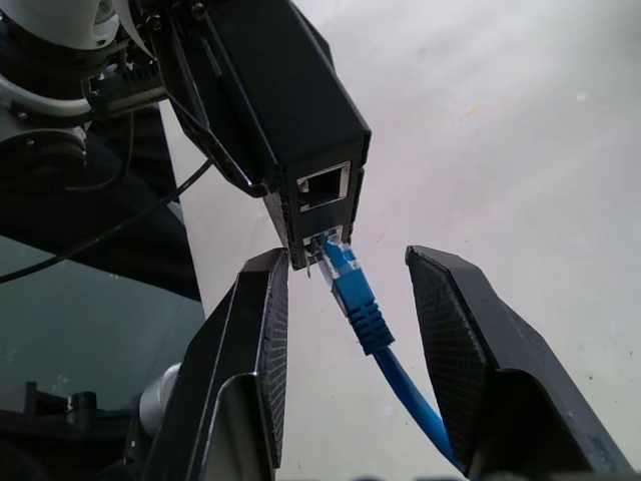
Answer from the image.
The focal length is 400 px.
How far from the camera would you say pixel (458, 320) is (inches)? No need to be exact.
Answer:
roughly 3 in
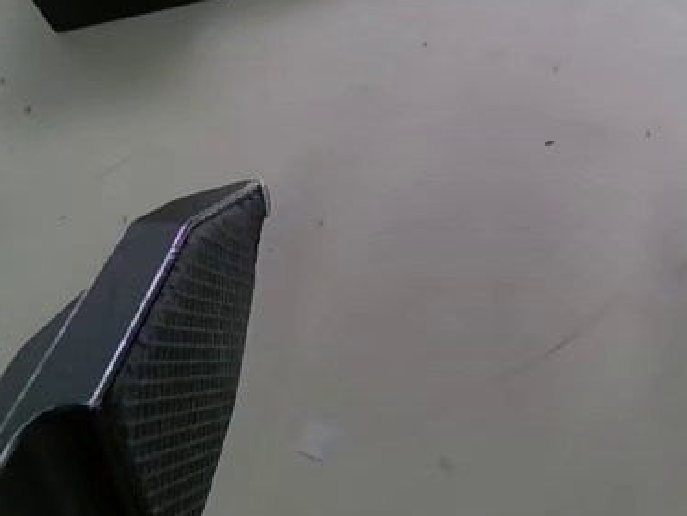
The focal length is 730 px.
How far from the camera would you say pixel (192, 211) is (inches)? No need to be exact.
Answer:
roughly 3 in
